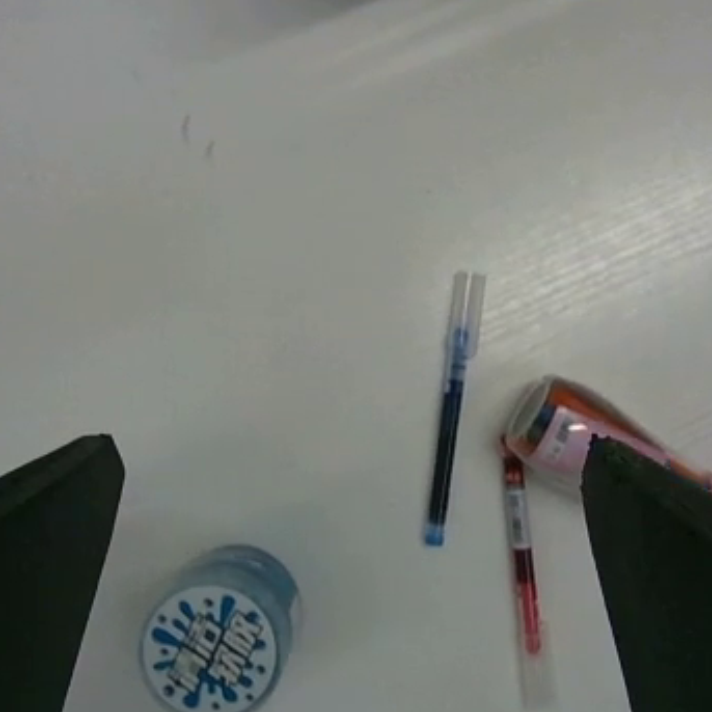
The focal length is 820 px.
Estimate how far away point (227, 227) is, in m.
0.43
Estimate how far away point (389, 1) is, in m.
0.43
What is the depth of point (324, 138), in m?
0.43
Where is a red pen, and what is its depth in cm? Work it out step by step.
Pixel: (534, 665)
Edge pixels: (507, 450), (539, 706)
Apparent span = √((539 - 507)² + (706 - 450)²) = 258 px
Actual span ≈ 13.4 cm
Depth = focal length · actual span / apparent span = 820 · 13.4 / 258 = 42.6 cm
